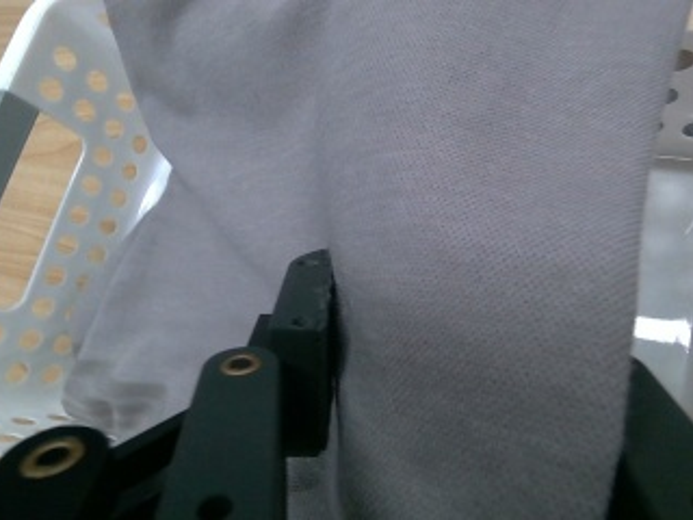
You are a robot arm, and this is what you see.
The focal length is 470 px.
Input: Checking: how far is point (x=317, y=362) from the grey cloth seen at (x=503, y=163)?
[A] 1.0 cm
[B] 2.1 cm
[C] 4.2 cm
[D] 0.5 cm
Output: [C] 4.2 cm
Input: How far off is point (x=276, y=57) from the basket wall seen at (x=5, y=139)?
[A] 37.3 cm
[B] 11.0 cm
[C] 20.3 cm
[D] 68.6 cm
Output: [B] 11.0 cm
Input: From this vantage point, how far off is the basket wall seen at (x=5, y=139)?
[A] 17.8 cm
[B] 38.0 cm
[C] 81.4 cm
Output: [A] 17.8 cm
Input: Say the depth of the grey cloth seen at (x=503, y=163).
[A] 6.7 cm
[B] 1.9 cm
[C] 3.6 cm
[D] 12.7 cm
Output: [A] 6.7 cm
Input: Does point (x=83, y=239) lie beyond 11 cm of the camera?
[A] No
[B] Yes
Output: [B] Yes
Input: In this picture, how far from the camera is point (x=525, y=256)?
[A] 12.6 cm
[B] 54.5 cm
[C] 6.1 cm
[D] 26.2 cm
Output: [C] 6.1 cm
